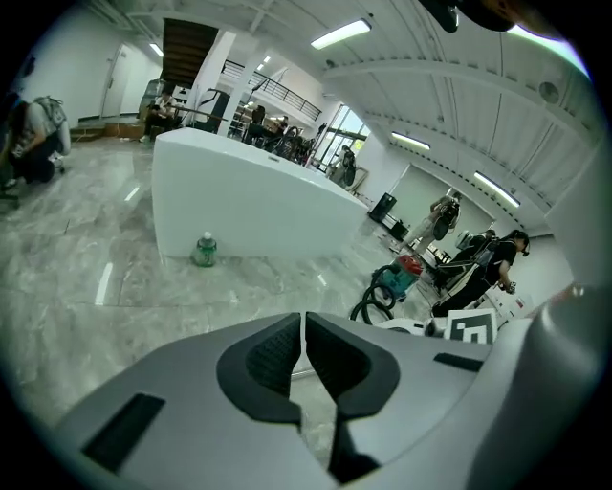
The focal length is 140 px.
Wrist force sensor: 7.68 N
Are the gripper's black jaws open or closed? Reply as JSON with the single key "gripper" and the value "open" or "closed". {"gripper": "closed"}
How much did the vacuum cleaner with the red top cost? The photo can't show what it cost, so I can't tell.
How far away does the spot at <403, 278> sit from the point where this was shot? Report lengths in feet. Around 4.2 feet
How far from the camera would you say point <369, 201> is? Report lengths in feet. Around 18.8 feet
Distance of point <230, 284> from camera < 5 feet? Yes
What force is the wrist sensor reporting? The wrist sensor is reporting 7.68 N.
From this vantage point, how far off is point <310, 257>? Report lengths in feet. Around 4.2 feet
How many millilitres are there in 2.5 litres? 2,500 millilitres
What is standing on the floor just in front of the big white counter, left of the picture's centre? It is a green bottle.
